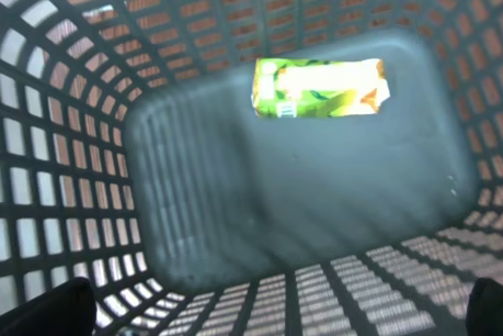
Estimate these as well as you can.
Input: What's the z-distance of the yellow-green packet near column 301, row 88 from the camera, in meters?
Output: around 0.356 m
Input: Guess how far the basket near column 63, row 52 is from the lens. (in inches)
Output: around 11.3 in
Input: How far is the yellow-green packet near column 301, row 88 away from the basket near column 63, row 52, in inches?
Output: around 8.3 in
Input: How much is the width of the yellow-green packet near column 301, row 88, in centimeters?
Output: around 5.7 cm
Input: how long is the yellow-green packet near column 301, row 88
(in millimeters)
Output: around 138 mm
